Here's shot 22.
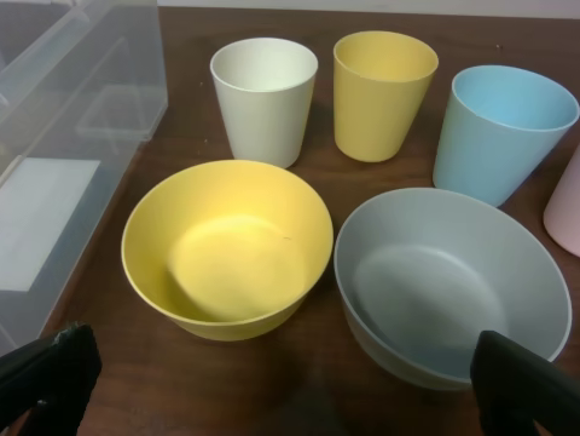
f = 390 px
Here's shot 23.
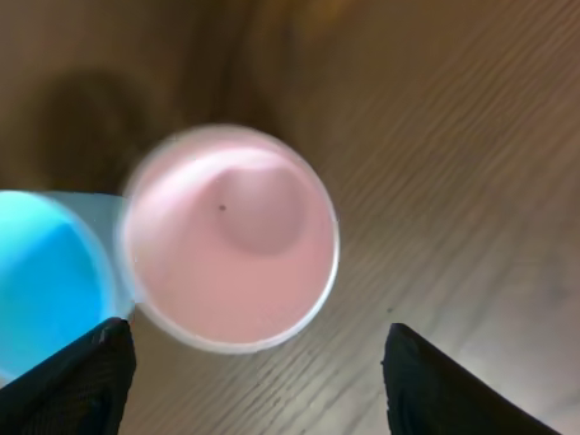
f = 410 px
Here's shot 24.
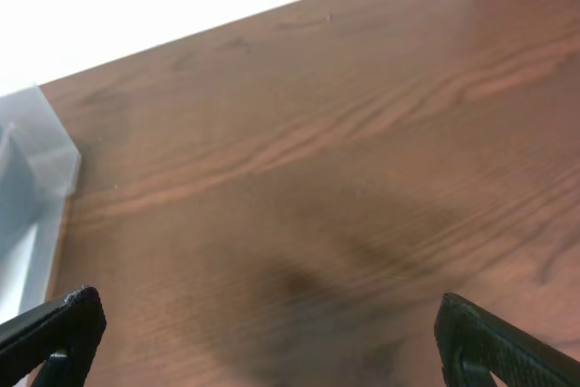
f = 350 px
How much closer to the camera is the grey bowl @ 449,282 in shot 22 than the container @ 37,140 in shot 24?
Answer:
9.1 centimeters.
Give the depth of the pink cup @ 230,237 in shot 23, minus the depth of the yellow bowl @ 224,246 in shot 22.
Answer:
-6.8 centimeters.
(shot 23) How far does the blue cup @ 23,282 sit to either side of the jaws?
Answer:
Left 9.8 centimeters.
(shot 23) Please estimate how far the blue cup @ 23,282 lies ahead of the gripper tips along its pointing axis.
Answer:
7.2 centimeters.
